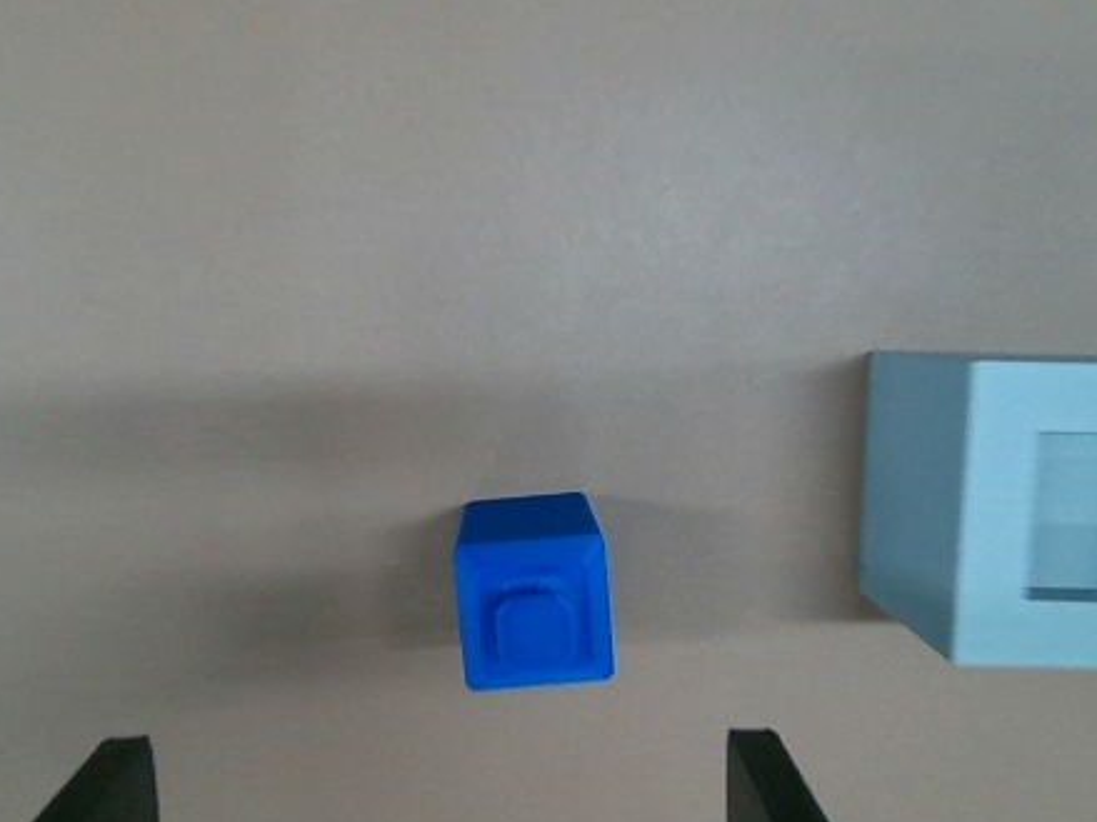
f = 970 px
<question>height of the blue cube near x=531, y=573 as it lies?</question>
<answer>8.1 cm</answer>
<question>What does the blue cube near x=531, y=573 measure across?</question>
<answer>4.5 cm</answer>
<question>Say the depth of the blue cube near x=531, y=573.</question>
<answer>28.7 cm</answer>
